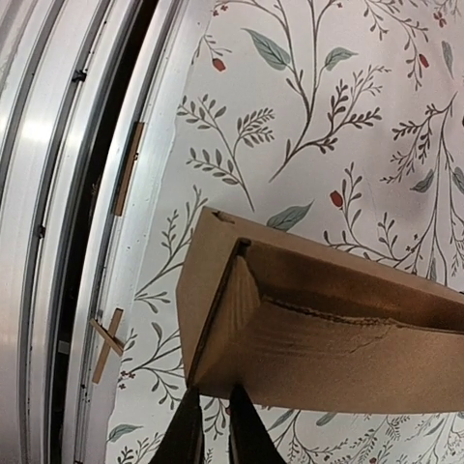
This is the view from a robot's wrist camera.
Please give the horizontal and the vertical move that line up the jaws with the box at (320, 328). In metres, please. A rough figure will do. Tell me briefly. Go 0.03 metres to the right and 0.03 metres up.
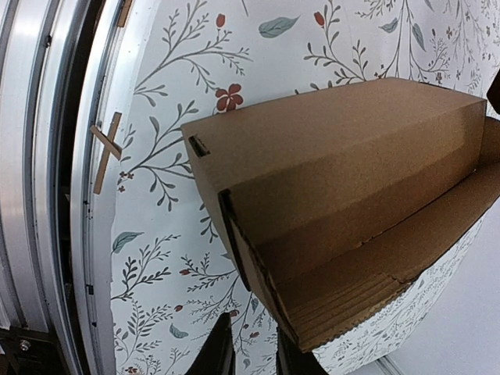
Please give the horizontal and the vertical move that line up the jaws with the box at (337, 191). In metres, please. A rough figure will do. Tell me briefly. Go 0.03 metres to the right and 0.05 metres up.
